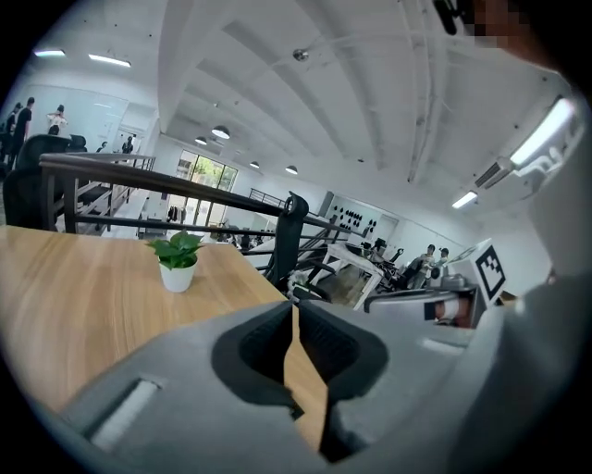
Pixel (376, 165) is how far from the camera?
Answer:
The distance from the camera to pixel (376, 165) is 4267 mm.
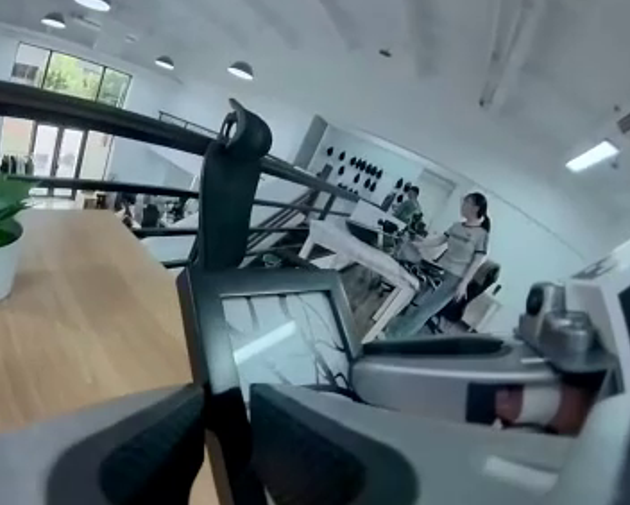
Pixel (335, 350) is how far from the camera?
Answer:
The distance from the camera to pixel (335, 350) is 151 mm.
